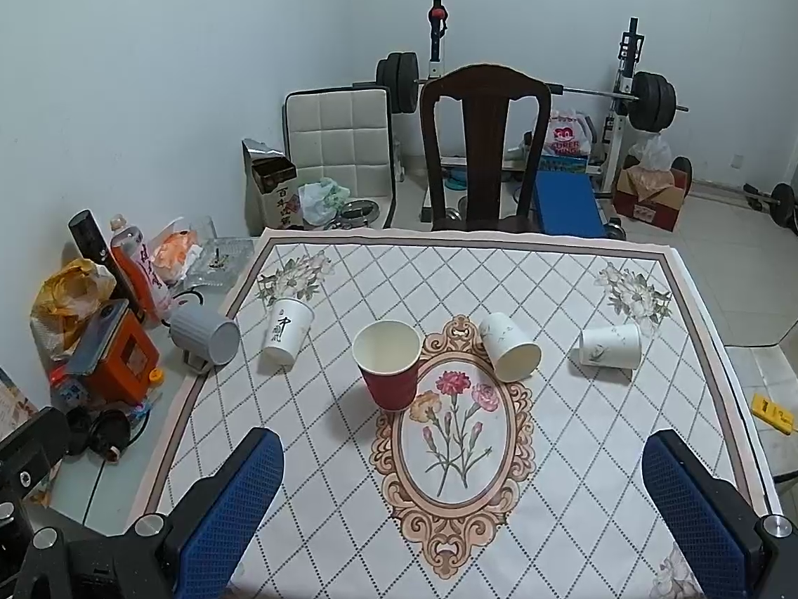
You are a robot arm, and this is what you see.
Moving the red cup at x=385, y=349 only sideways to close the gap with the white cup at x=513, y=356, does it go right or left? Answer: Right
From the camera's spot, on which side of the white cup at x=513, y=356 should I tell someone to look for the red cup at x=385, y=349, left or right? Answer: Left
